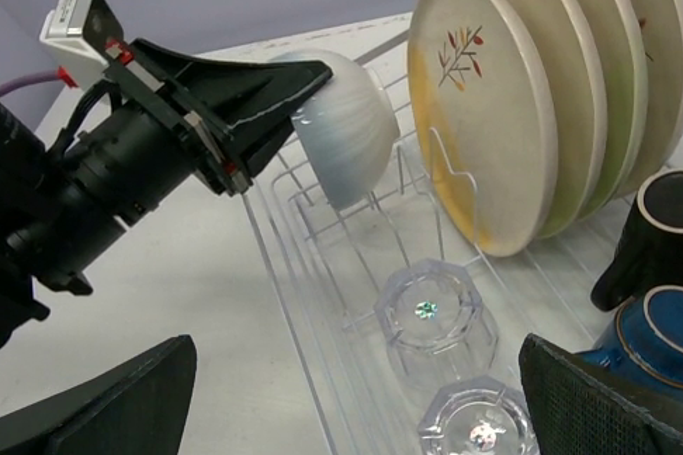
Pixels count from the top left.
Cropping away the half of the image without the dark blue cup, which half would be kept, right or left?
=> Right
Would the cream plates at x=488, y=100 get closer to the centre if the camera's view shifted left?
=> No
